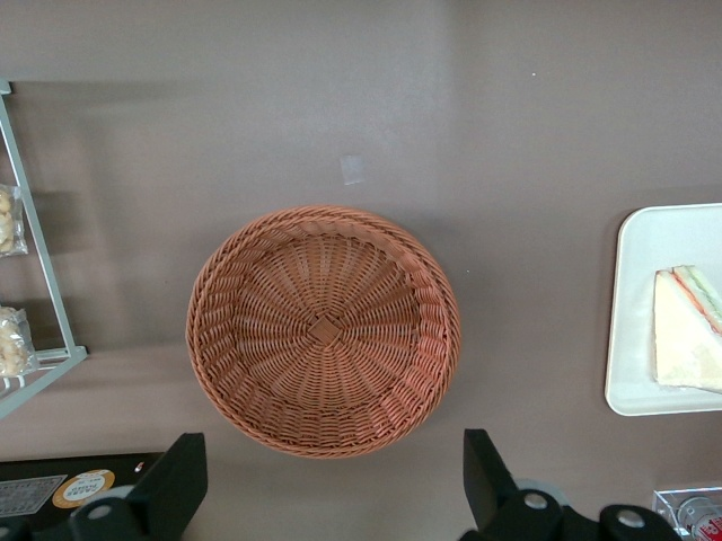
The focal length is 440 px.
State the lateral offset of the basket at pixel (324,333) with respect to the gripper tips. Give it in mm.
Approximately 34mm to the left.

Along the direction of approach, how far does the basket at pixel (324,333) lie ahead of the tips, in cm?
I'd say 35.3cm.

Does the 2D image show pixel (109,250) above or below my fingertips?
In the 2D image, pixel (109,250) is above the fingertips.

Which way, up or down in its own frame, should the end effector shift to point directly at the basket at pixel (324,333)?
Go down.

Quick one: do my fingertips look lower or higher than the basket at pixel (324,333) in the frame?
In the frame, the fingertips appear lower than the basket at pixel (324,333).

